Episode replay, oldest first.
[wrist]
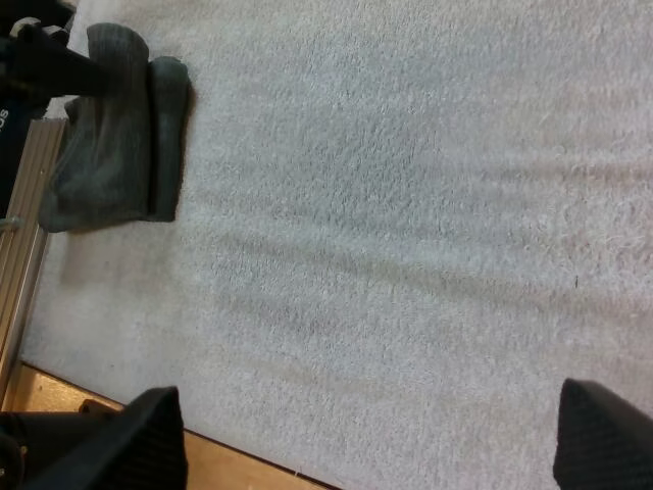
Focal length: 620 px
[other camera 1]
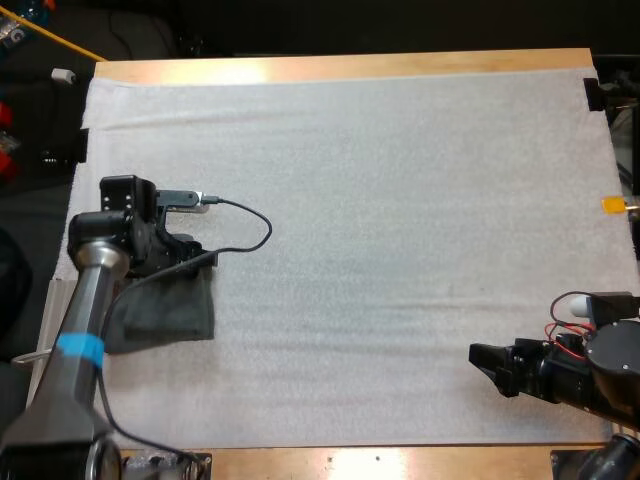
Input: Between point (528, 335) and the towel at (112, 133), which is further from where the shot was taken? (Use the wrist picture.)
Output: the towel at (112, 133)
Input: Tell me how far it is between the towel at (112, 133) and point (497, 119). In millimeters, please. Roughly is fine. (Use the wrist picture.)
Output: approx. 348mm
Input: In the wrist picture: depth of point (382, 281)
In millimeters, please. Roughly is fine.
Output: approx. 417mm
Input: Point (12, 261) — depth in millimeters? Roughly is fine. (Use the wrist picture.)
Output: approx. 683mm
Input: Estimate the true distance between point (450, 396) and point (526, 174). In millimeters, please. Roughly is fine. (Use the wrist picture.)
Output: approx. 140mm
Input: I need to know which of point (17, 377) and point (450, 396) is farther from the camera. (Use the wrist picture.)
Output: point (17, 377)
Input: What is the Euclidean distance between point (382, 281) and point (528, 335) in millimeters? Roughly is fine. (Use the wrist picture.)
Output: approx. 104mm
